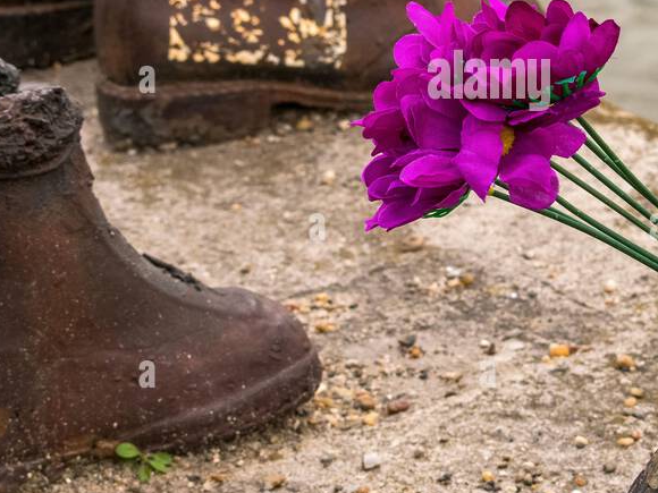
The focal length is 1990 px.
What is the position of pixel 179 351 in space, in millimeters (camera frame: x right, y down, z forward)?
(-193, 136, 2626)

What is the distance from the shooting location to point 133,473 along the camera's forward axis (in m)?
2.62

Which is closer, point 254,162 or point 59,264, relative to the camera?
point 59,264

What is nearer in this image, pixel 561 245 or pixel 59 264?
pixel 59 264

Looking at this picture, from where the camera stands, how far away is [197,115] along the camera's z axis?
3.67 metres

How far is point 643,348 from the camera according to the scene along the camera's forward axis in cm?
289

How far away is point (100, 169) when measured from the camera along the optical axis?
144 inches

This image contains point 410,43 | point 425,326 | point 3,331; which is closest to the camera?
point 410,43

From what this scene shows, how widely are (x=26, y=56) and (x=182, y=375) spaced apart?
5.21 ft

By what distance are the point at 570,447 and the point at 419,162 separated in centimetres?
111

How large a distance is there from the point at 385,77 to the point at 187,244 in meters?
0.56

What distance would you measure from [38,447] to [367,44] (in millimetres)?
1358

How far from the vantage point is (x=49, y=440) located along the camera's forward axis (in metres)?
2.57

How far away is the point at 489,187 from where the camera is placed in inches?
62.1

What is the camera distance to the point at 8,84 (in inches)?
100

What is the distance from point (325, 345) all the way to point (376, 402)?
0.20 metres

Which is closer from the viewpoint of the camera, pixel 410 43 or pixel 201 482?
pixel 410 43

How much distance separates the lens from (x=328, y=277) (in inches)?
126

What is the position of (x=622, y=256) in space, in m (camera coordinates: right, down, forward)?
(0.47, 0.02, 3.17)

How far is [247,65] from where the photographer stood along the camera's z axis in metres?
3.66

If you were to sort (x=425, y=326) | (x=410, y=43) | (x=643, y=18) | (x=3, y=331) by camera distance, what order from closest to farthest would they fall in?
(x=410, y=43)
(x=3, y=331)
(x=425, y=326)
(x=643, y=18)

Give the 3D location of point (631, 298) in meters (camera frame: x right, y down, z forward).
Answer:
(0.46, 0.08, 3.04)

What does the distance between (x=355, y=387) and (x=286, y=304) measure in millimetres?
309
